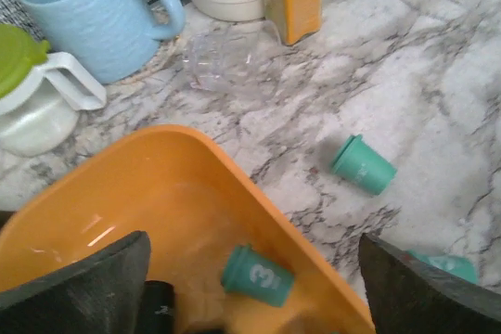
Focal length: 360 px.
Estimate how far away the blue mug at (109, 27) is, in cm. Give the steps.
Actual size ~ 11.8 cm
Edge pixels: (41, 27), (182, 27)
Apparent size = 182 - 41 = 141 px
Distance from the camera = focal length * actual size / apparent size = 360 * 11.8 / 141 = 30.1 cm
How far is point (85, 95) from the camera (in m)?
0.327
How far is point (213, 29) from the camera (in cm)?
38.0
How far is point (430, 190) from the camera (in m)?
0.273
